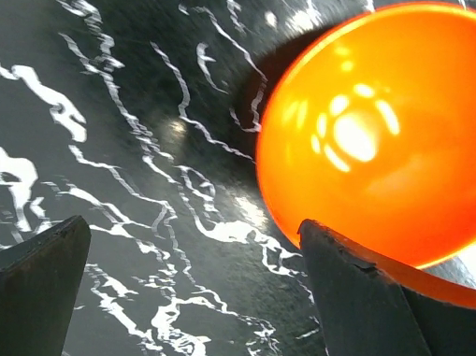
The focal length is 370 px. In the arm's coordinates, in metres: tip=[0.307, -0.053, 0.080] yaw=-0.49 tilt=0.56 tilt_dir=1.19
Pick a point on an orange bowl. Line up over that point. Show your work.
Orange bowl: pixel (379, 142)
Going straight down, the gripper lands at: (205, 176)
Error right in the picture ≈ 0.089 m
Error up in the picture ≈ 0.026 m
Picture right, in the arm's axes = (cos(yaw), sin(yaw)) = (cos(-0.49), sin(-0.49)) = (0.882, -0.471)
Picture up, in the arm's axes = (-sin(yaw), cos(yaw)) = (0.471, 0.882)
Move = error right × picture right + error up × picture up = 0.089 × (0.882, -0.471) + 0.026 × (0.471, 0.882) = (0.091, -0.019) m
New position = tip + move = (0.307, -0.053) + (0.091, -0.019) = (0.398, -0.072) m
Length of the move = √(0.091² + (-0.019)²) = 0.093 m
Lined up before the move (within 0.02 m)? 0.093 ≥ 0.02, so no
